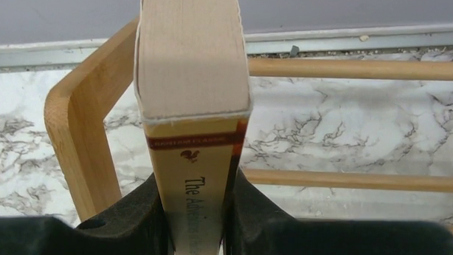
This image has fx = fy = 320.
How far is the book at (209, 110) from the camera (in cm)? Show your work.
Physical span ≈ 2.0 cm
Opposite edges: (142, 117), (251, 106)
Span in pixels = √((251 - 142)² + (117 - 106)²) = 110 px
Depth = focal length · physical span / span in pixels = 320 · 2.0 / 110 = 5.8 cm
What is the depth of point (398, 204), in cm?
34.2
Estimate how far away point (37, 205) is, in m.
0.378
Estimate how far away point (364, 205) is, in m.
0.345
